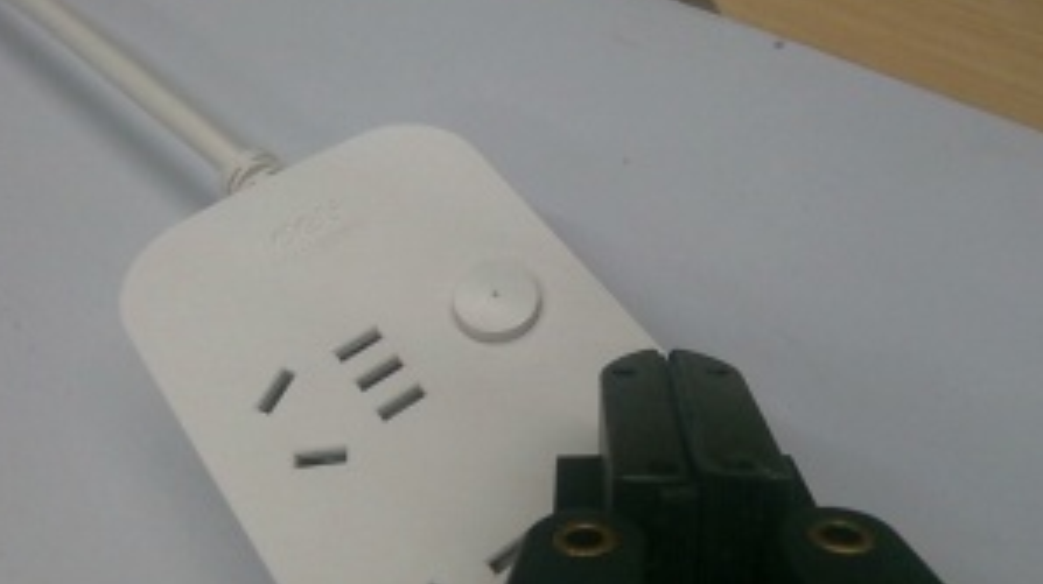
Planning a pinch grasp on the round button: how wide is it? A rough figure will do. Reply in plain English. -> 14 millimeters wide.
